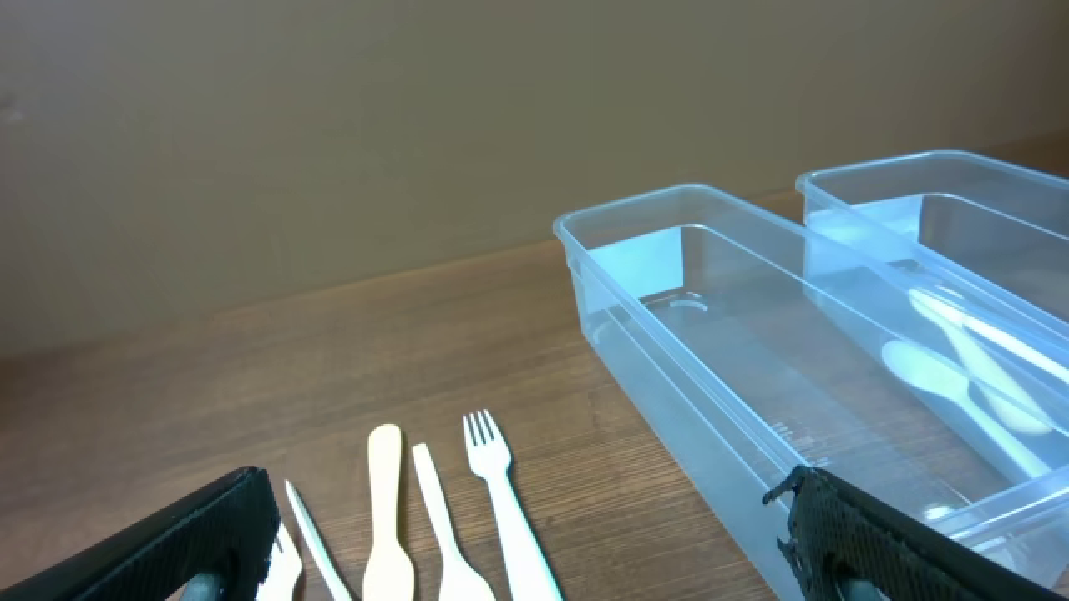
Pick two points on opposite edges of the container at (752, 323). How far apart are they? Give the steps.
True span ≈ 16.5 cm
Opposite edges: (695, 484), (954, 289)
Span in pixels = √((954 − 695)² + (484 − 289)²) = 324 px
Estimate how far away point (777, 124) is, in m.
0.615
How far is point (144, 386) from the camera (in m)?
0.495
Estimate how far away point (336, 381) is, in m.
0.452
